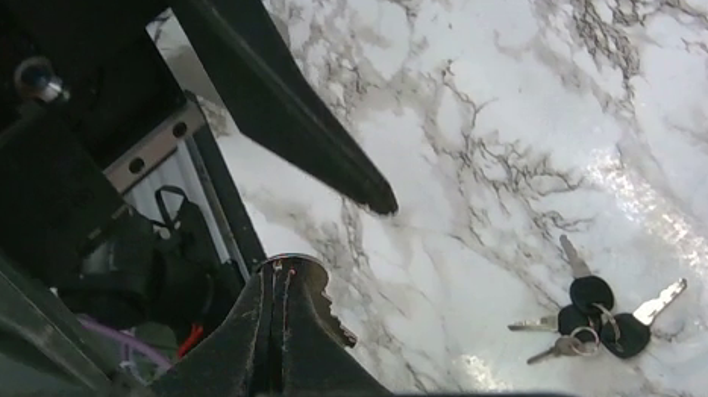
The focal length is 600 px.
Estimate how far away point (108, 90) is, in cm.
19.3
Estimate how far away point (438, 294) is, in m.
0.41
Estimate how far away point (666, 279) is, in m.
0.32
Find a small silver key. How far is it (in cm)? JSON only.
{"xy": [649, 309], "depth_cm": 32.2}
